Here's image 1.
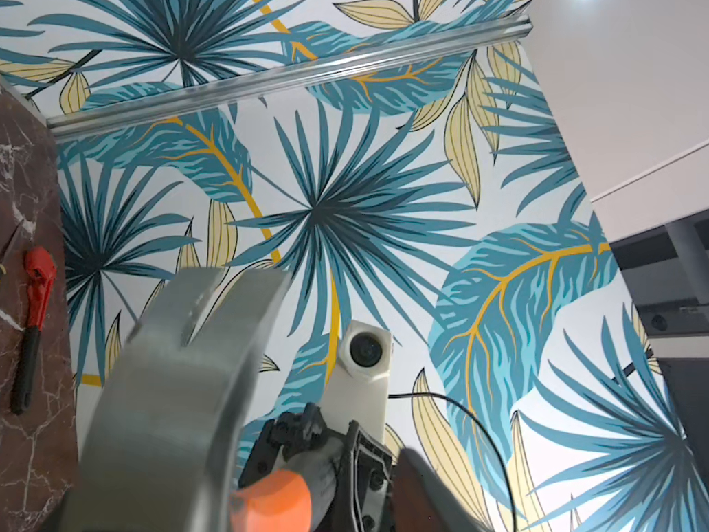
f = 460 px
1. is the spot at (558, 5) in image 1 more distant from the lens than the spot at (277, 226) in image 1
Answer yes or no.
yes
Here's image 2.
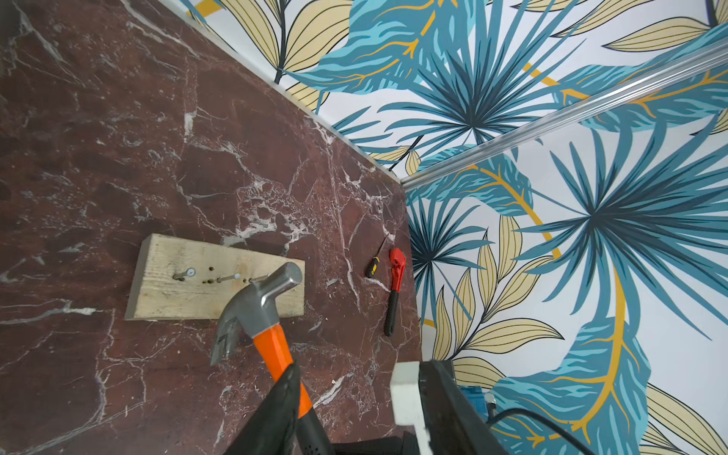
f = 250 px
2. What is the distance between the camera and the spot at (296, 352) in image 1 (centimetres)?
80.0
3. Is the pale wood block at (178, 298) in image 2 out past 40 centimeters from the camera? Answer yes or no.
no
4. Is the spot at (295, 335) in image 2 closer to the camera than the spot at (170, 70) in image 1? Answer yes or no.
yes
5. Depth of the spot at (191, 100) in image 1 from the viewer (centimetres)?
83.1
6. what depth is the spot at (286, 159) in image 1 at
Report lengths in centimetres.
85.4
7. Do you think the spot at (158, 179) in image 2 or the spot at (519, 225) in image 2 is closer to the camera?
spot at (158, 179) in image 2
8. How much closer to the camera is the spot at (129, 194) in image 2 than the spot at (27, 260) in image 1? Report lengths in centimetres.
30.0
